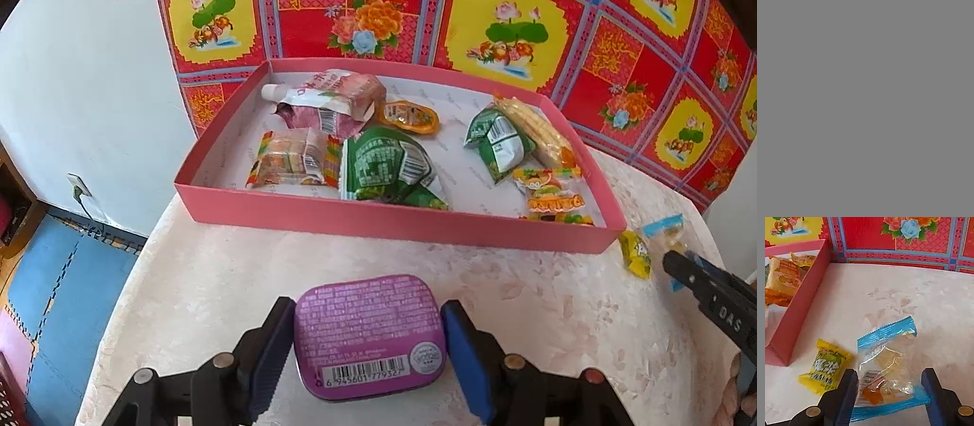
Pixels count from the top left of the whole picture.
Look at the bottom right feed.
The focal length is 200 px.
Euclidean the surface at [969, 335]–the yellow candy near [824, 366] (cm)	12
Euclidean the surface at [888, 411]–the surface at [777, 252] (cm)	27
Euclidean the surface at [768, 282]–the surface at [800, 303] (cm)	5
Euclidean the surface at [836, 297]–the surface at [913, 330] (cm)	11
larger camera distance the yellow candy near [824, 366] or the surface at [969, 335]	surface at [969, 335]
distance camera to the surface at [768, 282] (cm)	18
